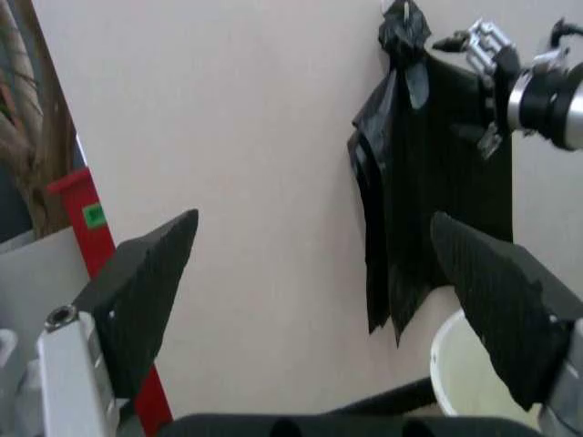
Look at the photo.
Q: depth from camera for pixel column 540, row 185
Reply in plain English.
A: Pixel column 540, row 185 sits about 0.590 meters away.
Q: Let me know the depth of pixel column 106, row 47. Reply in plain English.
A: Depth: 0.537 meters.
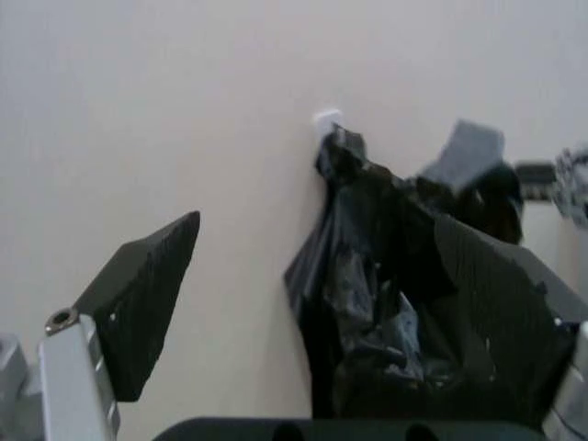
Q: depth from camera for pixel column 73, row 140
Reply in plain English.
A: Pixel column 73, row 140 sits about 0.404 meters away.
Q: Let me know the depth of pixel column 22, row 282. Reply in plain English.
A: Depth: 0.397 meters.
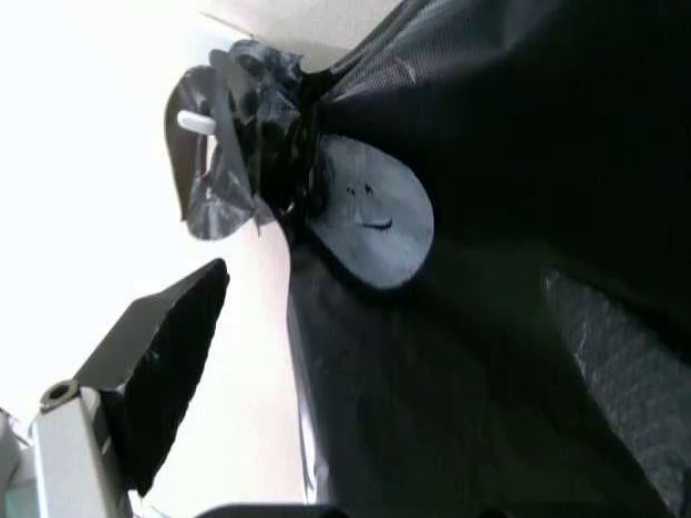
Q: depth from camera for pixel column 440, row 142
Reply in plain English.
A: Pixel column 440, row 142 sits about 0.147 meters away.
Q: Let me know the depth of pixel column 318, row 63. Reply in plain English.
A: Depth: 0.180 meters.
